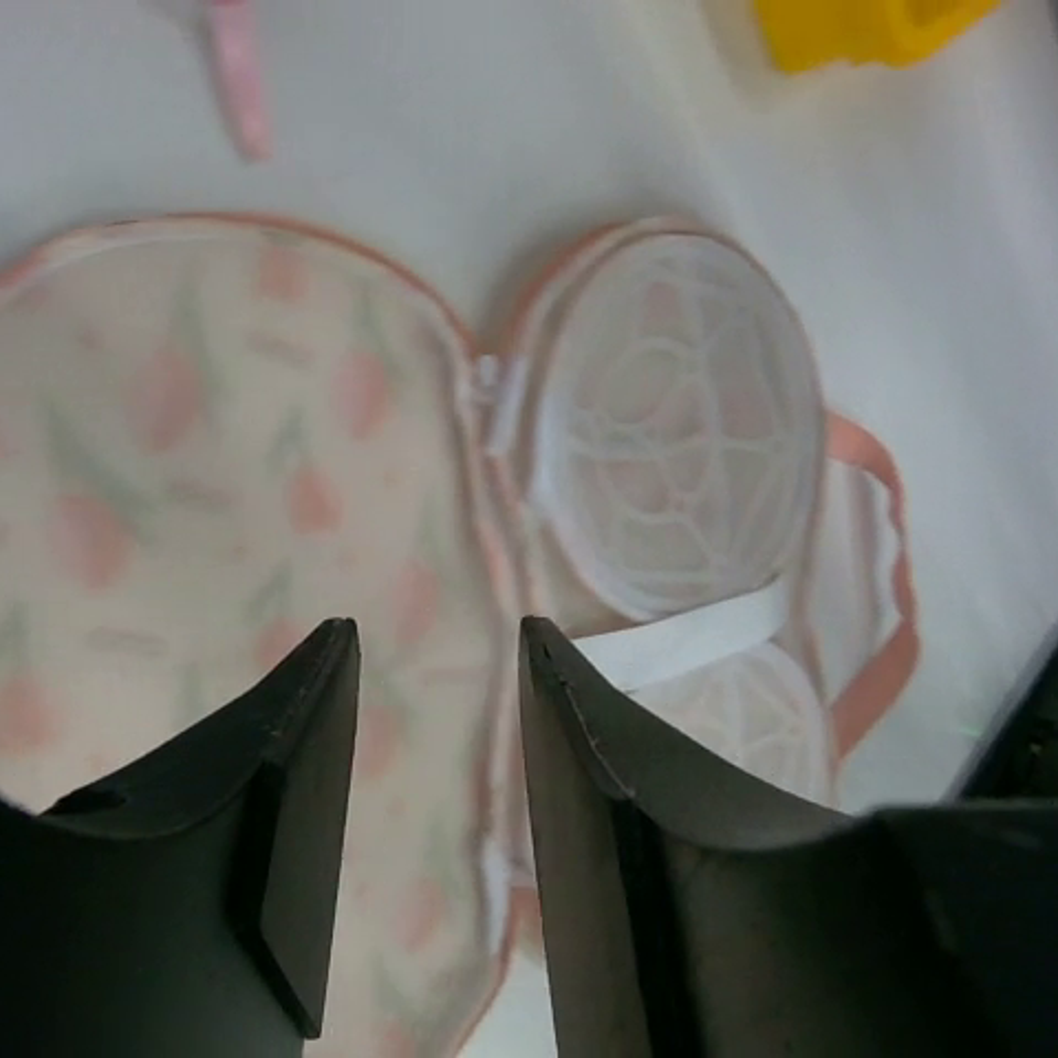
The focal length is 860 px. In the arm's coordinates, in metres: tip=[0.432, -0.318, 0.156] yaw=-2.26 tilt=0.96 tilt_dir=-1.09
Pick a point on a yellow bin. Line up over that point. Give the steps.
Yellow bin: at (807, 34)
Where the gripper would land: (232, 587)
Error right in the picture ≈ 0.235 m
Error up in the picture ≈ 0.221 m
Picture right, in the arm's axes = (cos(yaw), sin(yaw)) = (cos(-2.26), sin(-2.26)) = (-0.636, -0.772)
Picture up, in the arm's axes = (-sin(yaw), cos(yaw)) = (0.772, -0.636)
Move = error right * picture right + error up * picture up = 0.235 * (-0.636, -0.772) + 0.221 * (0.772, -0.636) = (0.021, -0.322) m
New position = tip + move = (0.432, -0.318) + (0.021, -0.322) = (0.453, -0.640) m
Distance to move = sqrt(0.021^2 + (-0.322)^2) = 0.323 m
Lined up before moving (within 0.02 m)? 0.323 >= 0.02, so no
